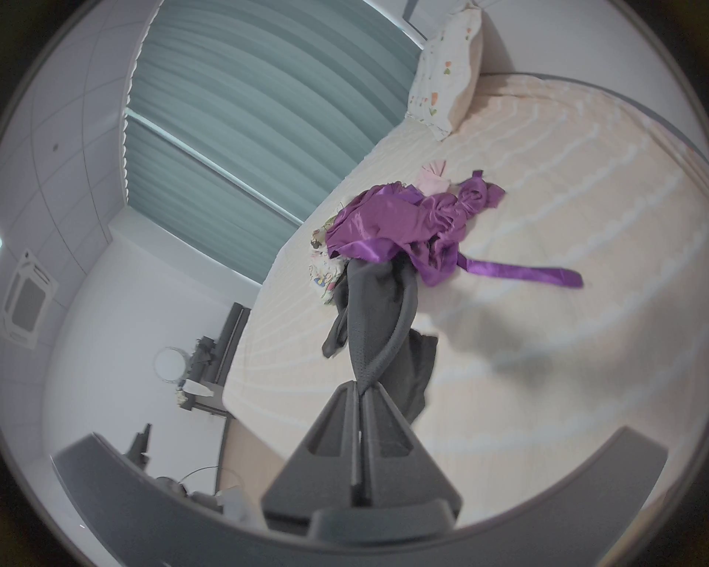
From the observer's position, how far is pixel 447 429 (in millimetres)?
158

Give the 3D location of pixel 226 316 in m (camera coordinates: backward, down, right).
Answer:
(-2.565, 0.499, -1.933)

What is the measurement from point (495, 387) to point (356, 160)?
166.8 centimetres

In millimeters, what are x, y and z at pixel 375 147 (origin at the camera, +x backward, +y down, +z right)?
(-1021, -837, 134)

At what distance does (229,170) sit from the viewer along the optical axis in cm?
147.2

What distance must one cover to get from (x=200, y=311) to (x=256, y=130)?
8.146 ft

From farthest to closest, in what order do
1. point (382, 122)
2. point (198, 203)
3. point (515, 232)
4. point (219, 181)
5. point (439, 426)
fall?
1. point (198, 203)
2. point (219, 181)
3. point (382, 122)
4. point (515, 232)
5. point (439, 426)

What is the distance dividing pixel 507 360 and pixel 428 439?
0.12m

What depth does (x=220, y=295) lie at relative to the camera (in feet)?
8.27

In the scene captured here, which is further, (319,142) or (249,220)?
(249,220)

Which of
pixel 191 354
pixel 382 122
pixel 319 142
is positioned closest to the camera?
pixel 382 122

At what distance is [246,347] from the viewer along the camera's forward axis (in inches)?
42.20

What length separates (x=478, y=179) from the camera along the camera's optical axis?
9.78 inches

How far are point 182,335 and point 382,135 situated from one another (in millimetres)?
3332

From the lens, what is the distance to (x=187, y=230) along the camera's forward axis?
2110 millimetres

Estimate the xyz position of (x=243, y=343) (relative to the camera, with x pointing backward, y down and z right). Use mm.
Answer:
(-1211, 421, -784)

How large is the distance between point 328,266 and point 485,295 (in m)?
0.30

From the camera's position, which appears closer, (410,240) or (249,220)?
(410,240)

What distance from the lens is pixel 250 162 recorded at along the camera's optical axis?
1425 mm

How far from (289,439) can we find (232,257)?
9.232 ft

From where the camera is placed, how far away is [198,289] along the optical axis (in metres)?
2.36

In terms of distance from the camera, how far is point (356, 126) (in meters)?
1.17
